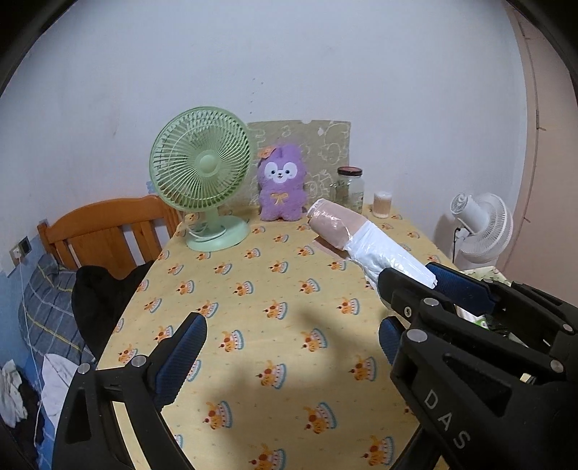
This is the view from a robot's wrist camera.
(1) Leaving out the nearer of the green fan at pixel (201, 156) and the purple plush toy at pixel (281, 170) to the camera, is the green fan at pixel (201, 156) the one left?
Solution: no
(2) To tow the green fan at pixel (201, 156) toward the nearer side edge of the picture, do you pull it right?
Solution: no
